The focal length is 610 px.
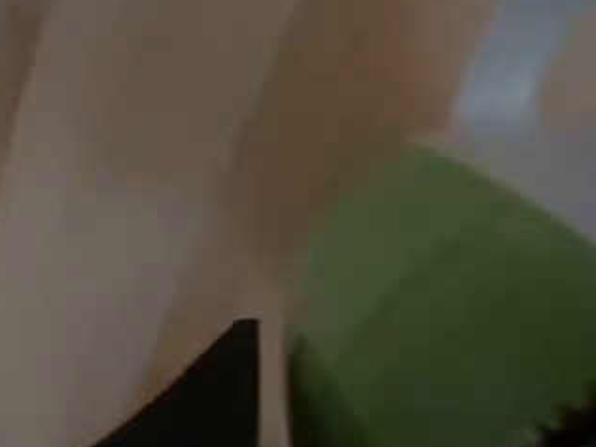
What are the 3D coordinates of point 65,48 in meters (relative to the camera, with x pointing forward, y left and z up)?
(0.122, 0.047, 0.035)

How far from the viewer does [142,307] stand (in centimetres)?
15.1

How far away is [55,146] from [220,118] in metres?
0.036

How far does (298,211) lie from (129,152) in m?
0.043

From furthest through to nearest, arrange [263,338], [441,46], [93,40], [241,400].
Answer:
[263,338] > [441,46] > [93,40] > [241,400]

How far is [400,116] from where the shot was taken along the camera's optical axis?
0.483ft

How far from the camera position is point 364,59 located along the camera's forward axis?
0.458 ft

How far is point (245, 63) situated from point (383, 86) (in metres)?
0.033

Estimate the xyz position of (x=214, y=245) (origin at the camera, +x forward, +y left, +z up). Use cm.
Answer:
(14.9, 2.1, -0.5)

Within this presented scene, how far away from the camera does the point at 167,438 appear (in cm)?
6.3

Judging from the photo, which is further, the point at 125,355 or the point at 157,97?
the point at 125,355

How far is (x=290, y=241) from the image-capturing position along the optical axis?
15.4 cm

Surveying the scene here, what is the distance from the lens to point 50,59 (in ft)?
0.400

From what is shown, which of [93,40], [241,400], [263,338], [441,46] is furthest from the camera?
[263,338]

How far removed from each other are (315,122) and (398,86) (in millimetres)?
21

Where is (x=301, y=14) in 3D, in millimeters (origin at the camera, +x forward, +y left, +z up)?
(132, -1, 44)

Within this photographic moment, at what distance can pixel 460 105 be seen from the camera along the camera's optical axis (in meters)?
0.150

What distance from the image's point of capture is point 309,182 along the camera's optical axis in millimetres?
149

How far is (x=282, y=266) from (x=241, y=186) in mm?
25

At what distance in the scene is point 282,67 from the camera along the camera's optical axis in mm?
135

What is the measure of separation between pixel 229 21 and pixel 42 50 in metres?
0.039

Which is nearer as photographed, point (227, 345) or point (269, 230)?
point (227, 345)

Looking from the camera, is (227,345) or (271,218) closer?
(227,345)
